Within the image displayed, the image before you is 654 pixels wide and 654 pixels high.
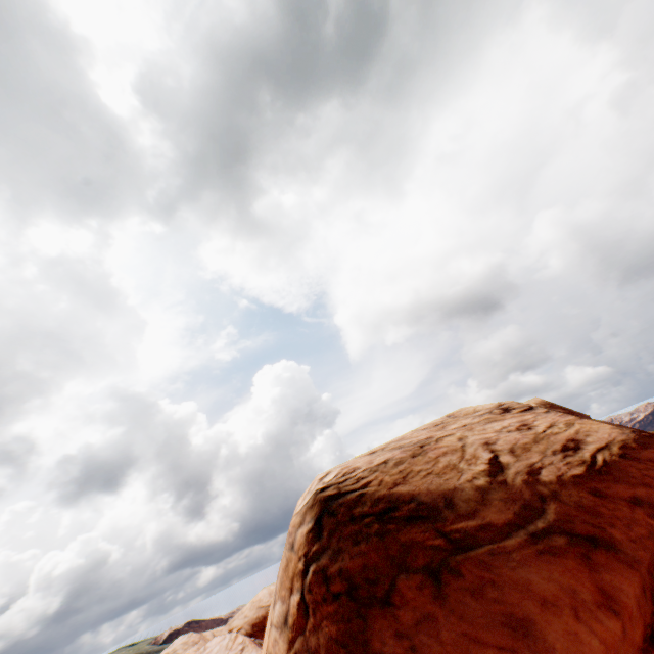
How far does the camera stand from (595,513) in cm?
557

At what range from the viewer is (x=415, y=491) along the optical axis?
661cm

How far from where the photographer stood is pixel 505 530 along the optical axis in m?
5.59

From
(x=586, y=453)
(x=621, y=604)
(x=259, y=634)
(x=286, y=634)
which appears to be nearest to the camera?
(x=621, y=604)

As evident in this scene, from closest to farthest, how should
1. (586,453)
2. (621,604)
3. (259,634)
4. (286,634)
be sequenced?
1. (621,604)
2. (286,634)
3. (586,453)
4. (259,634)

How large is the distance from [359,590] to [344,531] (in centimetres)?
91

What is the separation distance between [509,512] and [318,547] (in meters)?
3.57

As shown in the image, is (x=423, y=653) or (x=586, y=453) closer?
(x=423, y=653)

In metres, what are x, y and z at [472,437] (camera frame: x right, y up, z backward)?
(3.86, -2.94, -8.67)

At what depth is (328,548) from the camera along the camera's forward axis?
6.15m

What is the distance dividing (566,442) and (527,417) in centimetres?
236

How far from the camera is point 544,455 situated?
7.10 m

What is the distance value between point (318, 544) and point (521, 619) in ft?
11.0

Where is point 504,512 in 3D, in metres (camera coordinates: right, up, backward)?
(3.19, -3.34, -5.88)

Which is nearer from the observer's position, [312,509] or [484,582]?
[484,582]

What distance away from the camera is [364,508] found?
6473 mm

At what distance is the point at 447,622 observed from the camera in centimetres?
490

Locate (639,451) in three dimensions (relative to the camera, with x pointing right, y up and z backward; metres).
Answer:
(6.23, -2.48, -6.53)

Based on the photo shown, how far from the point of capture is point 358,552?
5918 millimetres

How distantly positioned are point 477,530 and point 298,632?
3.66 m

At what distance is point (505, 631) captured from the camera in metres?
4.61

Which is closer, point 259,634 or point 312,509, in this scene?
point 312,509

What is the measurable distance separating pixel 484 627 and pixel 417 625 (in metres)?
0.97
